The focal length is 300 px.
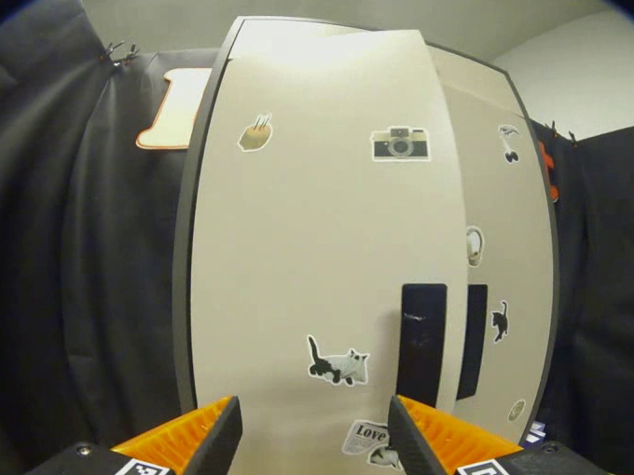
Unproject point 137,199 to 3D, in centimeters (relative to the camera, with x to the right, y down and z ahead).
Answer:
(-41.5, -11.1, 59.9)

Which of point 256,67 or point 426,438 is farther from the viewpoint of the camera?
point 256,67

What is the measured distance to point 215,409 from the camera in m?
0.119

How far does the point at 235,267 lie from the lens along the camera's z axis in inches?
10.04

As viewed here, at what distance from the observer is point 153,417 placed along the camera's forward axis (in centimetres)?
52.1

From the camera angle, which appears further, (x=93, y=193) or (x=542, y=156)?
(x=93, y=193)

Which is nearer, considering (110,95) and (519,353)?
(519,353)

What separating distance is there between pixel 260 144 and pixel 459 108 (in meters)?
0.309

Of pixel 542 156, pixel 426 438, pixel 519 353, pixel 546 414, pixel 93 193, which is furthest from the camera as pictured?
pixel 546 414

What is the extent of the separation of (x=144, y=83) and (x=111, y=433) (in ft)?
3.427

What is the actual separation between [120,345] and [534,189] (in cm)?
89.3

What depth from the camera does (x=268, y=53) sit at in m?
0.323

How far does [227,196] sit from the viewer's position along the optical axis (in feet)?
0.897

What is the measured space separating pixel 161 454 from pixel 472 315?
0.297 meters

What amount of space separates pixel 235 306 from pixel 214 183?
137 millimetres

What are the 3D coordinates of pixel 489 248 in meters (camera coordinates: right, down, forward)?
(0.219, 0.010, 0.332)

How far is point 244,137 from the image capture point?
0.940ft

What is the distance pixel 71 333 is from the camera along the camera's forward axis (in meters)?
0.453

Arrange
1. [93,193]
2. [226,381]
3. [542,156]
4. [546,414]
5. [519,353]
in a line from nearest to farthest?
[226,381] < [519,353] < [542,156] < [93,193] < [546,414]

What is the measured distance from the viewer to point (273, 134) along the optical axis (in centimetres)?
28.0

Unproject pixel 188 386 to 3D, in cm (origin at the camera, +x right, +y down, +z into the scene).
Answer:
(-12.8, 16.2, 23.9)

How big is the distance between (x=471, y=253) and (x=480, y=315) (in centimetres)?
8.9

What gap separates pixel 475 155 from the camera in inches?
14.09
